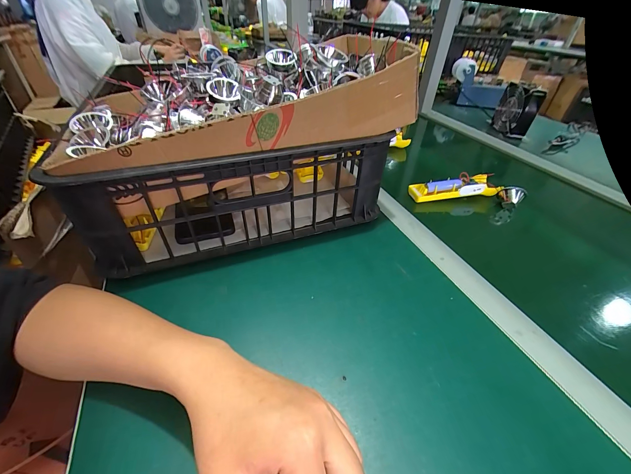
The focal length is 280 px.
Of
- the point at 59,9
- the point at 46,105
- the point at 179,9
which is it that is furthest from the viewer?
the point at 46,105

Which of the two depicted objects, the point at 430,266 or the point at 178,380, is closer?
the point at 178,380

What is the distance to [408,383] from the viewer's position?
26.2cm

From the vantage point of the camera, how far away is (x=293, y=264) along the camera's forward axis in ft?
1.22

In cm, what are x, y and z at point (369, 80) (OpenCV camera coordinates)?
(6.0, -17.3, 31.2)

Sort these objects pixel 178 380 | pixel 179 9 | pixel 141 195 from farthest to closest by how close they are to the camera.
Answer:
pixel 179 9 > pixel 141 195 > pixel 178 380

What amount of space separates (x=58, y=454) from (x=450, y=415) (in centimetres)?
72.3

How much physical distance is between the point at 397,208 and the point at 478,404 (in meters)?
0.30

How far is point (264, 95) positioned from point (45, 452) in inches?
29.37

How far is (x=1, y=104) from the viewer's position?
1.764ft

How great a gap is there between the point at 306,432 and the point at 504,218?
0.51 meters

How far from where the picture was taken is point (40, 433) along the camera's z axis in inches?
19.39

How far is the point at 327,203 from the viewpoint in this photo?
456mm

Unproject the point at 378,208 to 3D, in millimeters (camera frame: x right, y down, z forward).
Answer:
(103, -46, 458)

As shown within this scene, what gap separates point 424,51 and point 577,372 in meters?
0.97

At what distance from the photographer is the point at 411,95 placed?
34.7 centimetres

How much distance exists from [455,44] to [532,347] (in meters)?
1.02

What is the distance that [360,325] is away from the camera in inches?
12.11

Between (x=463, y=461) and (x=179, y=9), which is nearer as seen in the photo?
(x=463, y=461)

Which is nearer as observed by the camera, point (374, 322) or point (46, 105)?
point (374, 322)

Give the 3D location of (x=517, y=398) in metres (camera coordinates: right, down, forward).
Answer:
(0.183, 0.146, 0.254)

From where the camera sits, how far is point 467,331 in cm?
30.4

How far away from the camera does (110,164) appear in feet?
0.89
